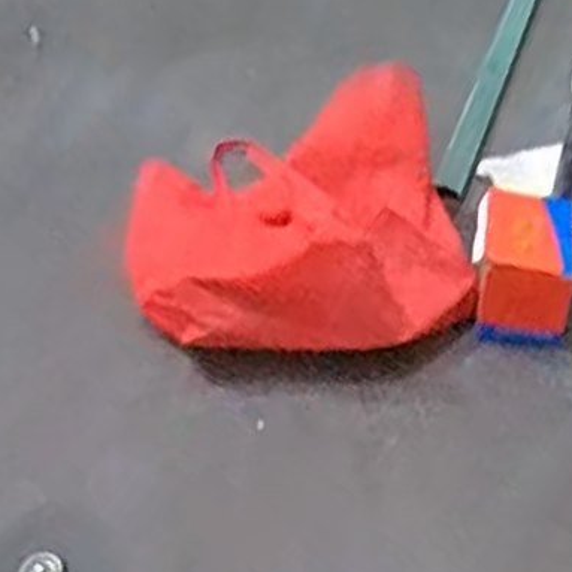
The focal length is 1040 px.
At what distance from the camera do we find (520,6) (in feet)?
5.084

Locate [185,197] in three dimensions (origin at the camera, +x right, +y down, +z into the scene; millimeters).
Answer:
(-107, -94, 1187)

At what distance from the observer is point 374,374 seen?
41.41 inches

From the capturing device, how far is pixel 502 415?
3.267 feet

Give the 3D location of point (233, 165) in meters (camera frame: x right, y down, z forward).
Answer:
(-0.059, -0.141, 1.281)

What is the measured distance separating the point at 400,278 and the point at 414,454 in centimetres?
17.2

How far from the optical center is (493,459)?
0.967 m

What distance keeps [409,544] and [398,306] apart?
0.742 feet

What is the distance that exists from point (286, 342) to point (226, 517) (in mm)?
185

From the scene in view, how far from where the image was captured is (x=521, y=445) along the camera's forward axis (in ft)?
3.184

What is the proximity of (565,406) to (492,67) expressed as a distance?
1.987 ft

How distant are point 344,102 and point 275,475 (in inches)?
15.27

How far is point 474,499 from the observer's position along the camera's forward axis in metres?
0.947

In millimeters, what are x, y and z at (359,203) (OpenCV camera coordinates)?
(73, -79, 1040)

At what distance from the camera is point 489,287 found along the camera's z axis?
1.043 metres

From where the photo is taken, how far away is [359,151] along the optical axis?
3.503ft

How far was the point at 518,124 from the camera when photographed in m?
1.343
